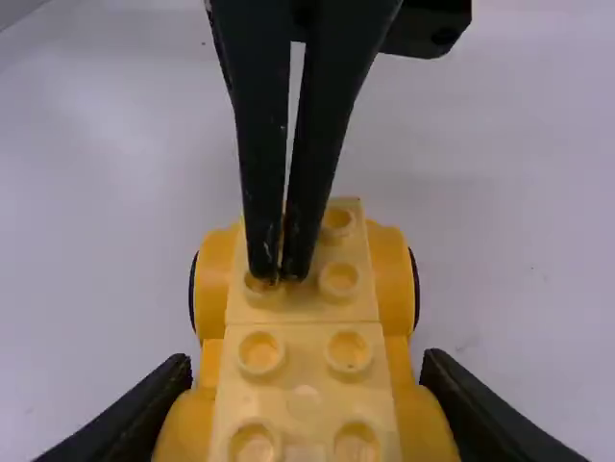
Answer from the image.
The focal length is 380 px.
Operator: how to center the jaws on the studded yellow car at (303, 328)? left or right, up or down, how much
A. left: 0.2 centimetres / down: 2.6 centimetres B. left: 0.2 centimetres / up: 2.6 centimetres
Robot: B.
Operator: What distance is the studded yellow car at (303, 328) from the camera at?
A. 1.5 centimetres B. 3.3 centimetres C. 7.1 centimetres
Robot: C.
